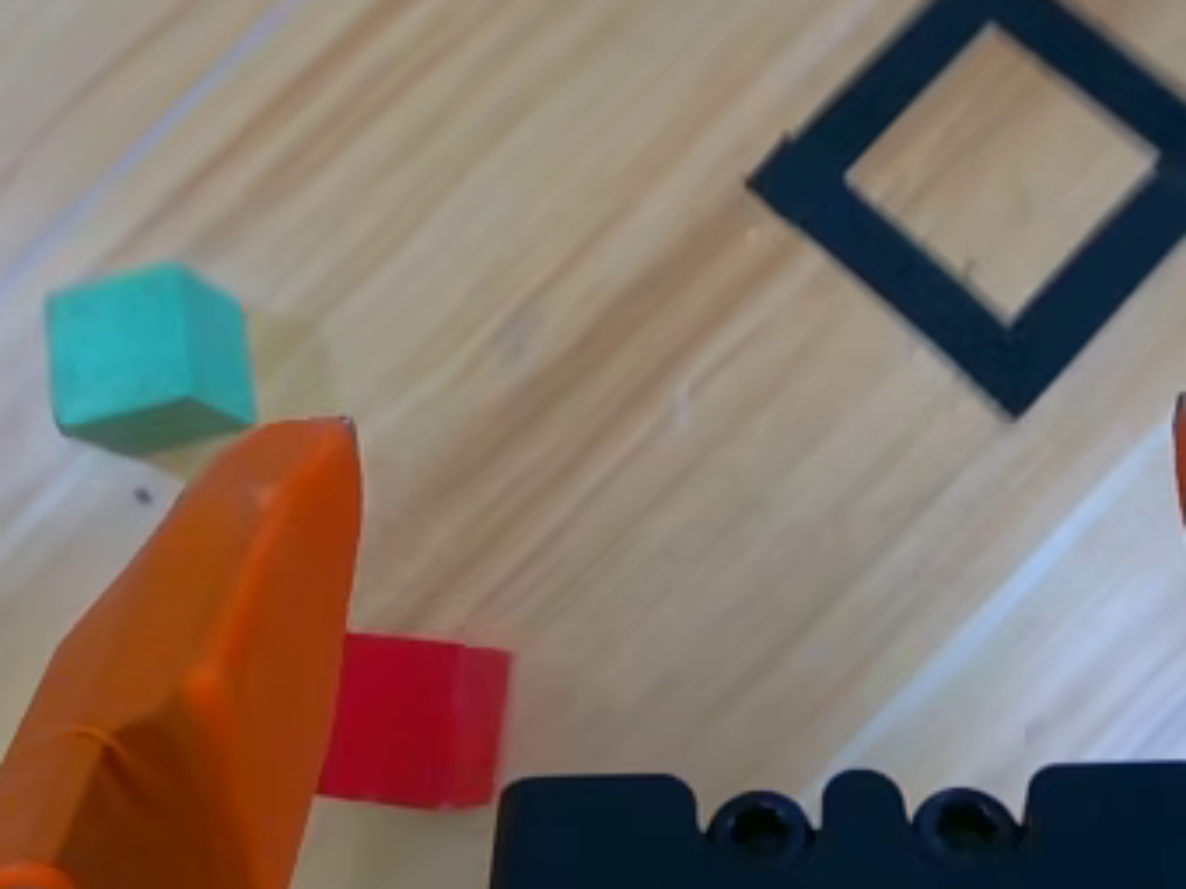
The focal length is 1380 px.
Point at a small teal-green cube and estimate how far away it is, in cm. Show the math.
Pixel: (148, 341)
Edge pixels: (51, 373), (245, 345)
Size in pixels = √((245 − 51)² + (373 − 345)²) = 196 px
Physical size ≈ 5.2 cm
Depth = focal length × physical size / size in pixels = 1380 × 5.2 / 196 = 36.6 cm
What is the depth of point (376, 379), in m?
0.403
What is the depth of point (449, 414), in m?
0.397
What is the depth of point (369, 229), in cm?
41.6
